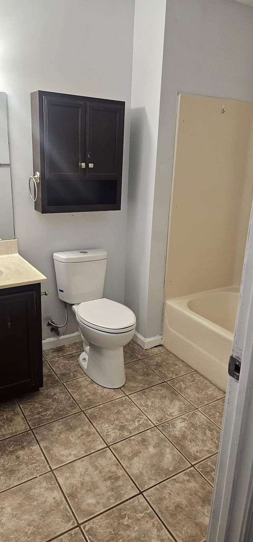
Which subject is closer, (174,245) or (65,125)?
(65,125)

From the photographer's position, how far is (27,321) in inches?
84.2

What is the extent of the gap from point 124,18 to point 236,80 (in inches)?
33.8

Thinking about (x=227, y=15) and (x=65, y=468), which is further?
(x=227, y=15)

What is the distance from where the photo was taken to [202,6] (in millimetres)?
2461

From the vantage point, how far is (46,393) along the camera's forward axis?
2385mm

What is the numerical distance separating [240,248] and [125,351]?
1.24 m

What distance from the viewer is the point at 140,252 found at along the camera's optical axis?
9.47 feet

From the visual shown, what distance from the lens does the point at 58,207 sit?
2467mm

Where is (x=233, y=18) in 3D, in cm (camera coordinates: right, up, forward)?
(71, 167, 259)

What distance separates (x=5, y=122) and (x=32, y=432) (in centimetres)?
176

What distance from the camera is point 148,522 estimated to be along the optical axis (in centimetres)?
160

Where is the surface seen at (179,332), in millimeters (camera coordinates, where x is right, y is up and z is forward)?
(384, -441, 2828)

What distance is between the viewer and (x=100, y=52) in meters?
2.53

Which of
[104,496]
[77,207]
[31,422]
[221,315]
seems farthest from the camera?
[221,315]

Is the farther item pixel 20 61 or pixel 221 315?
pixel 221 315

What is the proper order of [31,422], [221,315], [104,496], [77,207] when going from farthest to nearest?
[221,315]
[77,207]
[31,422]
[104,496]

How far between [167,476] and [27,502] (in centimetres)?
63

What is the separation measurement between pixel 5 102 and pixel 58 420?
1.84 metres

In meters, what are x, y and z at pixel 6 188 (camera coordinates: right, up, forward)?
(-0.74, 0.51, 2.42)

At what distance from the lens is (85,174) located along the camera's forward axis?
2477 mm

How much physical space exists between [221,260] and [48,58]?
6.17 ft

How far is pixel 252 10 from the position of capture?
264 centimetres
